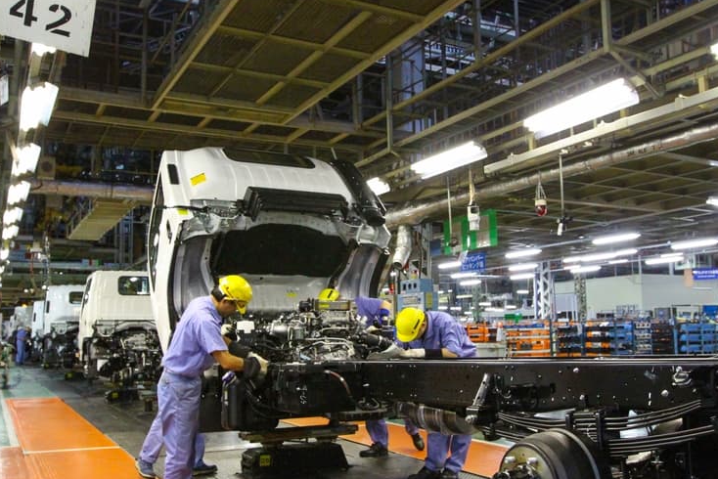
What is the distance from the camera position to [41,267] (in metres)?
28.0

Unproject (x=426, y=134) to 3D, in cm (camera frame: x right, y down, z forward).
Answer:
(104, -162, 1064)

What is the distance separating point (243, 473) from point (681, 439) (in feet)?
14.3

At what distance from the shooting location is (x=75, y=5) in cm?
446

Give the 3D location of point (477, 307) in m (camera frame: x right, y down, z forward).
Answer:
(3.64, 2.09, 20.90)

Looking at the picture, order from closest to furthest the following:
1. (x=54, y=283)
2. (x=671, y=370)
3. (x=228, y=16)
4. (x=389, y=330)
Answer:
(x=671, y=370), (x=389, y=330), (x=228, y=16), (x=54, y=283)

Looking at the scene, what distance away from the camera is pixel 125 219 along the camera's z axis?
22557 mm

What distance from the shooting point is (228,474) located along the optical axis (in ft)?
19.9

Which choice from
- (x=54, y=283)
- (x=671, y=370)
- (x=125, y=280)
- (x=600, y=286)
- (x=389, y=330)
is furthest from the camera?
(x=54, y=283)

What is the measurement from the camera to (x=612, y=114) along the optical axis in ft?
32.6

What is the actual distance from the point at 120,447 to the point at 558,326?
34.1 ft

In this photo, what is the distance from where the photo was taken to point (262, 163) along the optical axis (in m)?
6.22

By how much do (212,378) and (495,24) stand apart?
34.8ft

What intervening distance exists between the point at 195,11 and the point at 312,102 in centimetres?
336

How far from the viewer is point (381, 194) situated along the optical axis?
500 inches

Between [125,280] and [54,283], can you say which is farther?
[54,283]

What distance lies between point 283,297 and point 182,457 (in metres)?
2.05

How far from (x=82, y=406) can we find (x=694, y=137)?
10672 mm

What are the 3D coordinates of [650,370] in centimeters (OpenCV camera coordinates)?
(114, 51, 264)

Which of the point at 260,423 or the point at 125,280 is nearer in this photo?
the point at 260,423

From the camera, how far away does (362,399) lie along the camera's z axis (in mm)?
4464

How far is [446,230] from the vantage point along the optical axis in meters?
15.2

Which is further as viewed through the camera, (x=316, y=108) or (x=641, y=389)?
(x=316, y=108)
